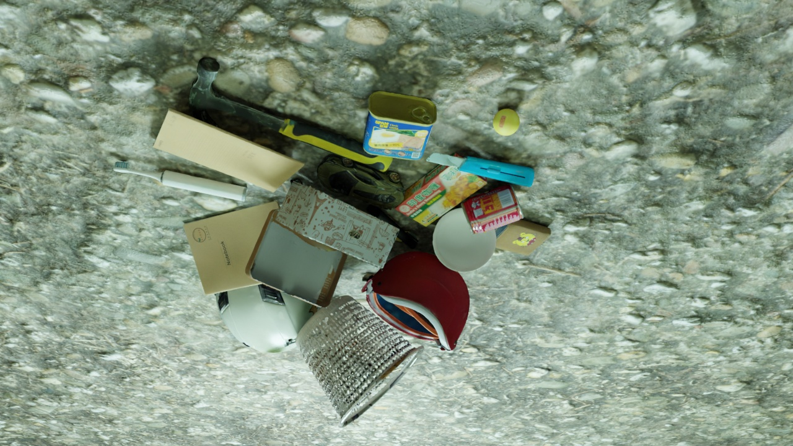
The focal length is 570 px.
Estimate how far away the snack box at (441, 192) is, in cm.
99.6
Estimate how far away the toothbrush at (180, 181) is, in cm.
98.3
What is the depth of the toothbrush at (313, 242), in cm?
106.0
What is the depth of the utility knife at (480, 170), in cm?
93.3
